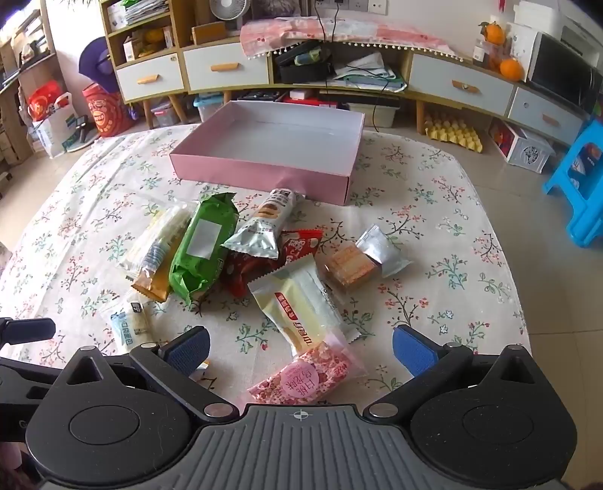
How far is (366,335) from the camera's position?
24.0 cm

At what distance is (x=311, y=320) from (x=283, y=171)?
0.602 feet

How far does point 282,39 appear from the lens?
80.2 centimetres

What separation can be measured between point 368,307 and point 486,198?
880 millimetres

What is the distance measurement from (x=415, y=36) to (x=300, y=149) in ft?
2.865

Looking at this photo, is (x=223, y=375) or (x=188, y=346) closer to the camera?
(x=188, y=346)

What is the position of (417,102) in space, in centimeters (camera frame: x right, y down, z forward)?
(47.4, -65.2, 96.0)

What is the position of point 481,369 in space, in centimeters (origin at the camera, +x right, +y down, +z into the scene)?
(5.9, 3.6, 7.4)

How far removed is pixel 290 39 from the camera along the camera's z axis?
80.3 centimetres

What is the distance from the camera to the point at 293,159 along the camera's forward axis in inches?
15.63

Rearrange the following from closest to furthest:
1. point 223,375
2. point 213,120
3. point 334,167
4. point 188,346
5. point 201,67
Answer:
point 188,346
point 223,375
point 334,167
point 213,120
point 201,67

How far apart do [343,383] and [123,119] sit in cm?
163.8

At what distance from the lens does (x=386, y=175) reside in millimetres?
379

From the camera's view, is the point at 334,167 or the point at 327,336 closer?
the point at 327,336

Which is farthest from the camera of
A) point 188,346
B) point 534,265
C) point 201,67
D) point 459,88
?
point 201,67

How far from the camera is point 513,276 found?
0.647 metres

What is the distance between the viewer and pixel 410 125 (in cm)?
110.3

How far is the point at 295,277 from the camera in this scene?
0.787 ft

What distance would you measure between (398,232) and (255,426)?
29.6 centimetres

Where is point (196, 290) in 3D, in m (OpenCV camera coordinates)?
(-0.084, 0.024, 0.214)

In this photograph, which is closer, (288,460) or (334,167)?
(288,460)

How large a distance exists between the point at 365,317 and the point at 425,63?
1.035 meters

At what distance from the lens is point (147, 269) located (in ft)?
0.766
